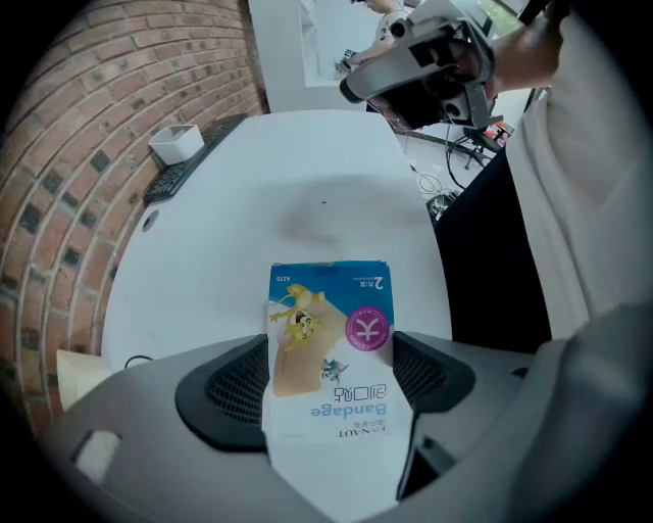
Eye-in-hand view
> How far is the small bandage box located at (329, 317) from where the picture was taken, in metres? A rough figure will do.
About 0.09 m.
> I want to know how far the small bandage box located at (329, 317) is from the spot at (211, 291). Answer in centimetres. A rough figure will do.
About 16 cm.
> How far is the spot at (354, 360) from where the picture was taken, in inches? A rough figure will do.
About 3 in.
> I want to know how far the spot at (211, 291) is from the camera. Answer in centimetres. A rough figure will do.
About 16 cm.
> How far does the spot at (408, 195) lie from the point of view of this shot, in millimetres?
About 223 mm.
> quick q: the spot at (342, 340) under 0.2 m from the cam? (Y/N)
Y.
